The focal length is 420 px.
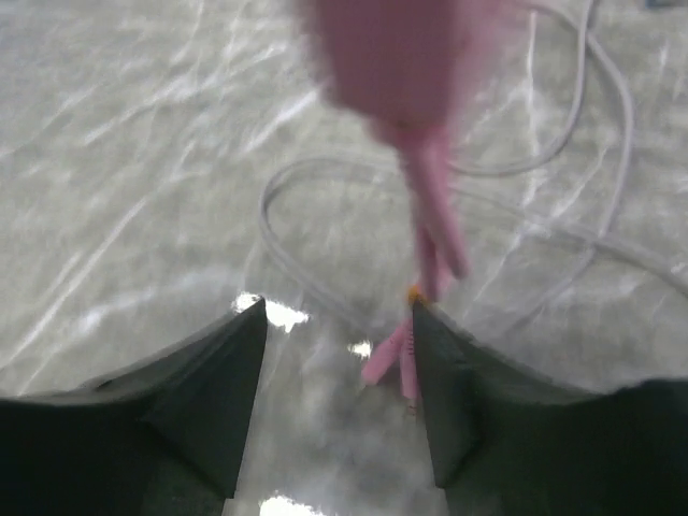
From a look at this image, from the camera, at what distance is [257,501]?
18.2 cm

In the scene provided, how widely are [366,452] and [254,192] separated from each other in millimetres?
148

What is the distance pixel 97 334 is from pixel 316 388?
130 mm

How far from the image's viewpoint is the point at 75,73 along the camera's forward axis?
0.32 m

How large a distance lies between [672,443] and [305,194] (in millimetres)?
213

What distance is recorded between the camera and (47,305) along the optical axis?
0.803ft

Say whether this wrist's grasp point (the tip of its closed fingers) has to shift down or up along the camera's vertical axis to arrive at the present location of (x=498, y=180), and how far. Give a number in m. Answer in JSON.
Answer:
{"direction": "up", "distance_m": 0.056}

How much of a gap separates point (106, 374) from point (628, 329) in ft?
0.82

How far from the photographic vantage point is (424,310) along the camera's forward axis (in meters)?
0.13

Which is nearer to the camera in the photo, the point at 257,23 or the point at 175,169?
the point at 175,169

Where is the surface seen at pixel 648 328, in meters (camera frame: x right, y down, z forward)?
(0.123, 0.030, 0.173)

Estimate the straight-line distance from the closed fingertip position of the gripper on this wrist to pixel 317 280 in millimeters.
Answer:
65

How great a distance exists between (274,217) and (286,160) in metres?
0.04

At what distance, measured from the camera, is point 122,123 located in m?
0.29

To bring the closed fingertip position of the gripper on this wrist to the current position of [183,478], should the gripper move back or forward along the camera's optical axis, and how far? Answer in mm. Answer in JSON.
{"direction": "back", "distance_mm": 71}

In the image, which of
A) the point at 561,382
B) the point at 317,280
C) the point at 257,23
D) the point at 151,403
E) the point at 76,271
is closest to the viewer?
the point at 151,403

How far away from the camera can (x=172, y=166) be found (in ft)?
0.86

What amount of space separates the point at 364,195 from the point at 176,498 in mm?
170

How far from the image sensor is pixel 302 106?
0.840 ft

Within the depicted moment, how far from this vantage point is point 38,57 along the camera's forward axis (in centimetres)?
33.5

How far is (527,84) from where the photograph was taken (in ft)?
0.75

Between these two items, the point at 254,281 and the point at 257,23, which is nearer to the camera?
the point at 254,281

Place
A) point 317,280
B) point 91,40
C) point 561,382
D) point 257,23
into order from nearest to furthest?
point 561,382 → point 317,280 → point 257,23 → point 91,40

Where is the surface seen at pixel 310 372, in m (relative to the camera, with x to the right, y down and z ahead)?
(-0.019, 0.054, 0.197)

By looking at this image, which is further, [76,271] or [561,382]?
[76,271]

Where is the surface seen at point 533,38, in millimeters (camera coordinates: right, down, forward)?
(103, -123, 237)

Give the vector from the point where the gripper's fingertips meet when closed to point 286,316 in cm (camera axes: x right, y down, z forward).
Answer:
(-2.7, 1.2, 6.1)
